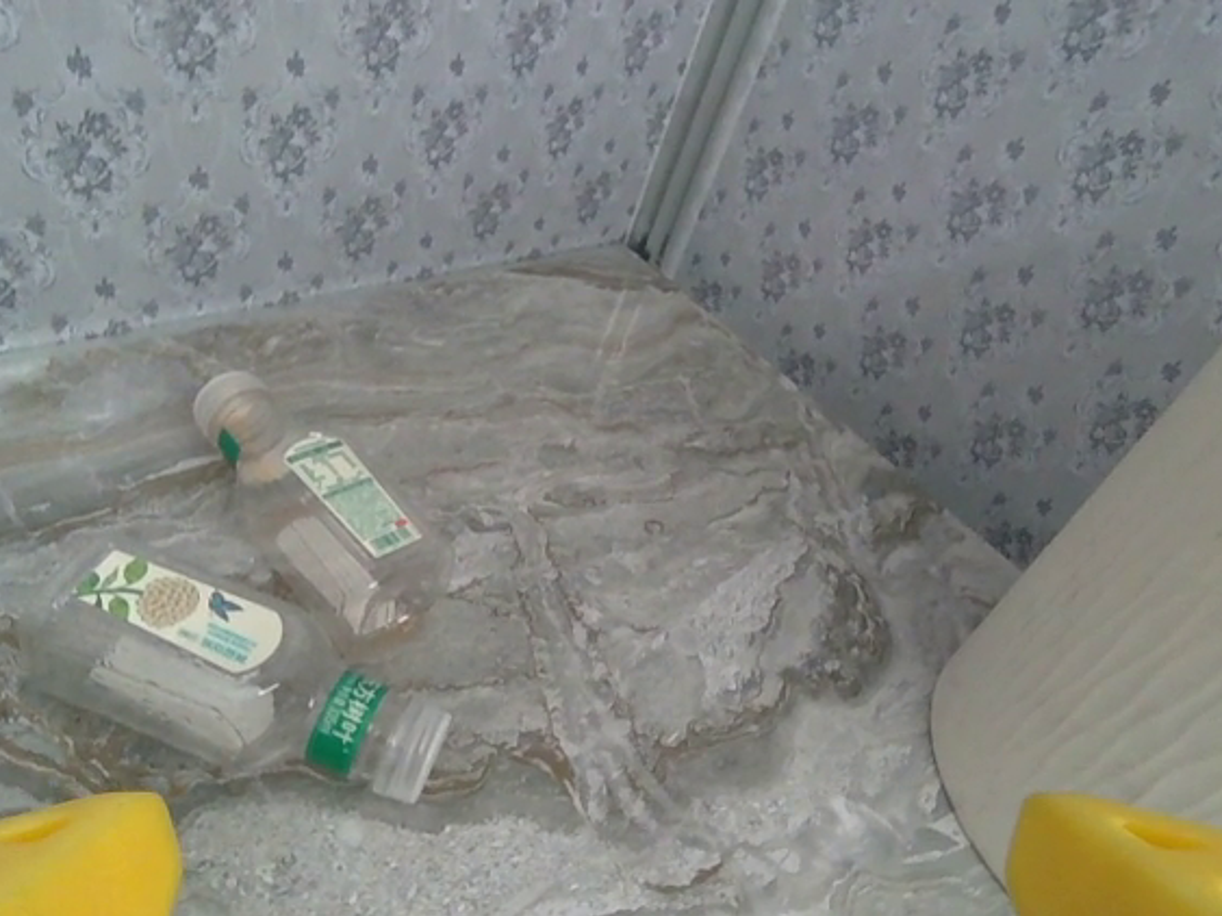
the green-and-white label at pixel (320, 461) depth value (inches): 16
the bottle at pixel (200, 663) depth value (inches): 12
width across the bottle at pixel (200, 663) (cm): 7
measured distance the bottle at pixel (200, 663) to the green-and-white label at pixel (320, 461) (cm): 12
